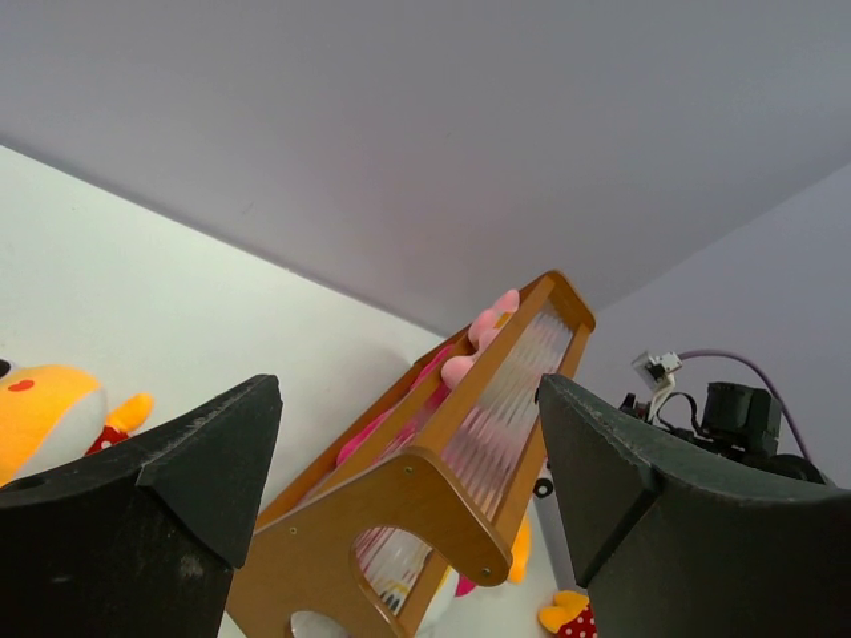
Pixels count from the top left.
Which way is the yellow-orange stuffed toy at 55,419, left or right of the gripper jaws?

Left.

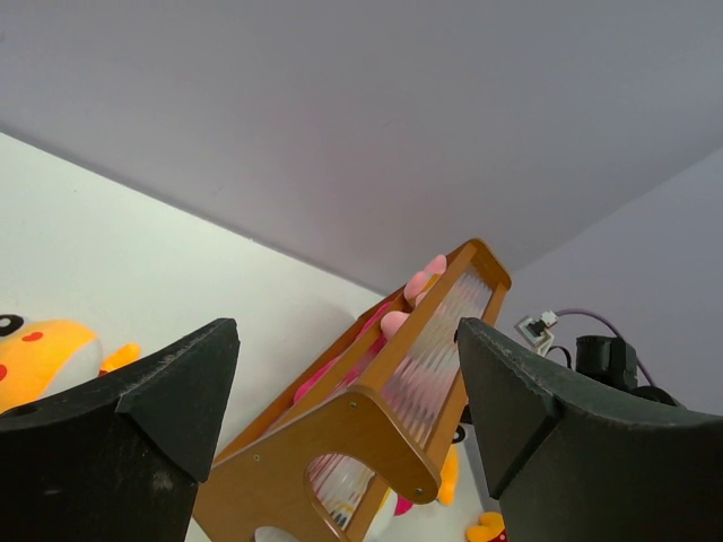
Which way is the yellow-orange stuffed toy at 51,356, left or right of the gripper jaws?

Left.

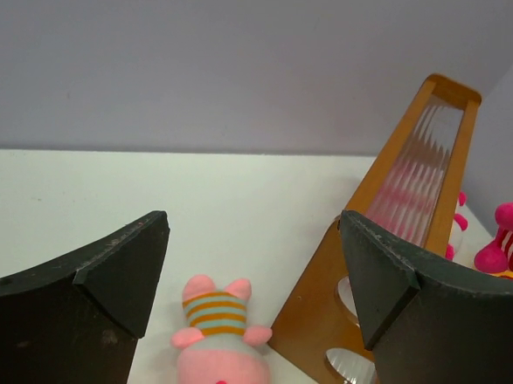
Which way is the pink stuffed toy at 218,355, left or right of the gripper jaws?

Left.

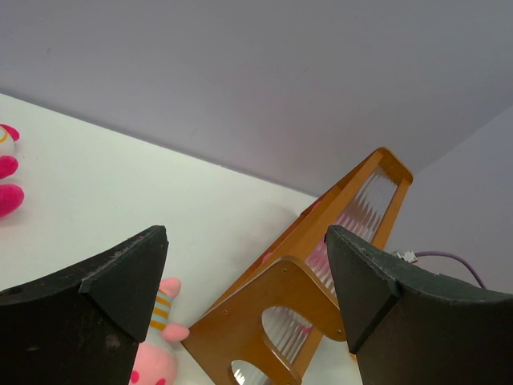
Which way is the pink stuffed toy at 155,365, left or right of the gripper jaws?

Left.

